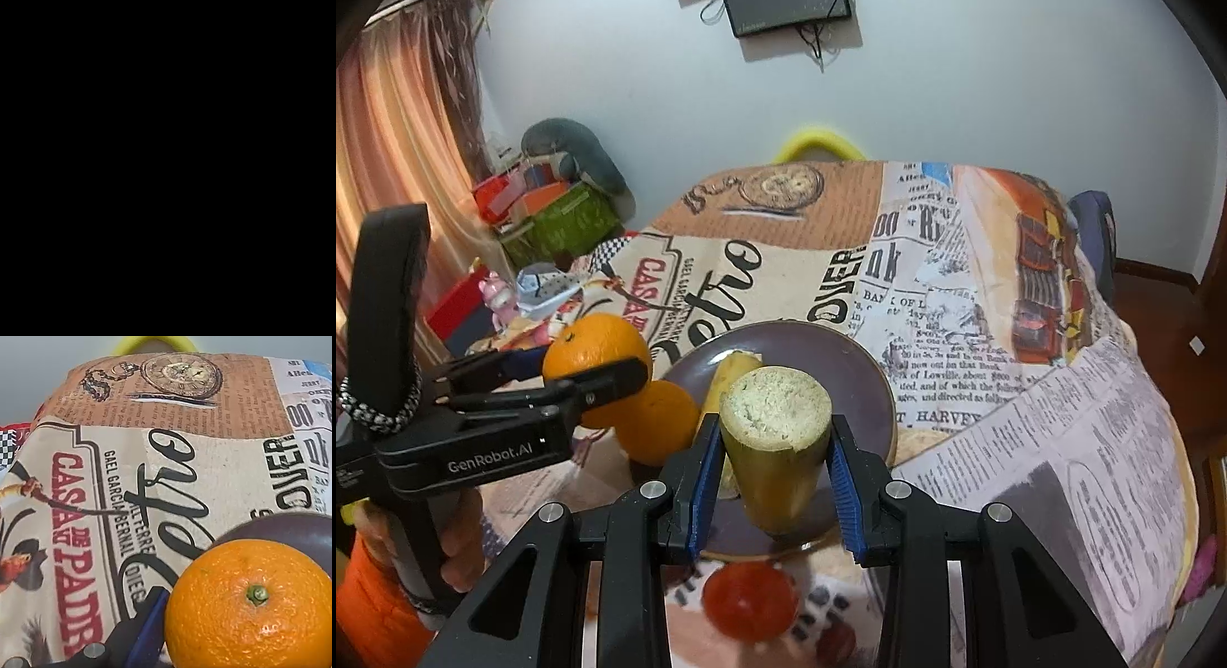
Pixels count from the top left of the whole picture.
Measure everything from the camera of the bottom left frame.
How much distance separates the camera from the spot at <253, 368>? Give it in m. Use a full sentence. The depth of the spot at <253, 368> is 0.462m.
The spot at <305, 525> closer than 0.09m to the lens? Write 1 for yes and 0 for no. 0
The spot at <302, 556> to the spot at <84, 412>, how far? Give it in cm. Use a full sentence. A straight line from the spot at <302, 556> to the spot at <84, 412> would be 35.5cm long.
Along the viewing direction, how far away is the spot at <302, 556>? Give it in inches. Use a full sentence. The range from the camera to the spot at <302, 556> is 3.8in.
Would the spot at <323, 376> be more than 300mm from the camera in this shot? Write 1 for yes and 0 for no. 1
